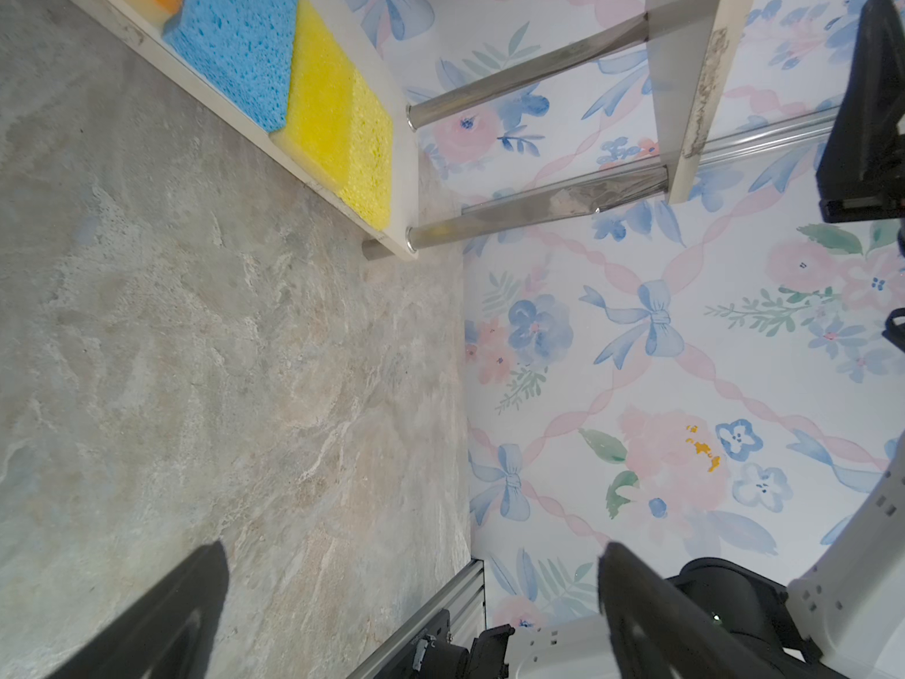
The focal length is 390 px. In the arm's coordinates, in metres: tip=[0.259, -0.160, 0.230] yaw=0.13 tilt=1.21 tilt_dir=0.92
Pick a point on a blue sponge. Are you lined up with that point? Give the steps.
Blue sponge: at (230, 33)
Spot straight below the gripper: (11, 510)
Error right in the picture: about 0.021 m
Error up in the picture: about 0.256 m
Picture right, in the arm's axes = (cos(yaw), sin(yaw)) = (cos(0.13), sin(0.13)) = (0.992, 0.130)
Picture up, in the arm's axes = (-sin(yaw), cos(yaw)) = (-0.130, 0.992)
Move = error right * picture right + error up * picture up = 0.021 * (0.992, 0.130) + 0.256 * (-0.130, 0.992) = (-0.012, 0.257) m
Target = tip + move = (0.259, -0.160) + (-0.012, 0.257) = (0.247, 0.097) m
Length of the move = sqrt((-0.012)^2 + 0.257^2) = 0.257 m
Lined up (within 0.02 m)? 0.257 >= 0.02, so no
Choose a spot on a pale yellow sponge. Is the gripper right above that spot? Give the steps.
Pale yellow sponge: at (364, 194)
Spot straight below the gripper: (11, 510)
Error right in the picture: about 0.167 m
Error up in the picture: about 0.240 m
Picture right, in the arm's axes = (cos(yaw), sin(yaw)) = (cos(0.13), sin(0.13)) = (0.992, 0.130)
Picture up, in the arm's axes = (-sin(yaw), cos(yaw)) = (-0.130, 0.992)
Move = error right * picture right + error up * picture up = 0.167 * (0.992, 0.130) + 0.240 * (-0.130, 0.992) = (0.134, 0.260) m
Target = tip + move = (0.259, -0.160) + (0.134, 0.260) = (0.393, 0.100) m
Length of the move = sqrt(0.134^2 + 0.260^2) = 0.292 m
Lined up (within 0.02 m)? 0.292 >= 0.02, so no
